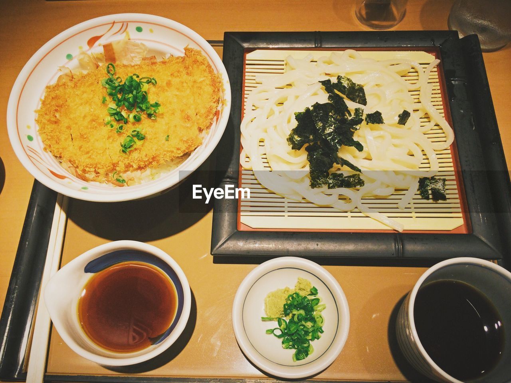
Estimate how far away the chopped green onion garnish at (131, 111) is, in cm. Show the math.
Edges: (109, 63), (126, 153)
Actual span ≈ 8.1 cm
Apparent span = sqrt((126 - 109)^2 + (153 - 63)^2) = 92 px
Focal length ≈ 400 px
Depth = focal length * actual span / apparent span = 400 * 8.1 / 92 = 35.2 cm
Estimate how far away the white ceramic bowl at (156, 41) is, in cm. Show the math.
Edges: (6, 107), (230, 107)
Actual span ≈ 19.9 cm
Apparent span = 230 - 6 = 224 px
Depth = focal length * actual span / apparent span = 400 * 19.9 / 224 = 35.5 cm
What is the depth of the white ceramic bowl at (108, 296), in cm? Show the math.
Edges: (44, 301), (191, 301)
Actual span ≈ 11.7 cm
Apparent span = 191 - 44 = 147 px
Depth = focal length * actual span / apparent span = 400 * 11.7 / 147 = 31.8 cm
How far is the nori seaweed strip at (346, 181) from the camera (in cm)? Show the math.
Edges: (327, 182), (364, 181)
Actual span ≈ 3.5 cm
Apparent span = sqrt((364 - 327)^2 + (182 - 181)^2) = 37 px
Depth = focal length * actual span / apparent span = 400 * 3.5 / 37 = 37.8 cm
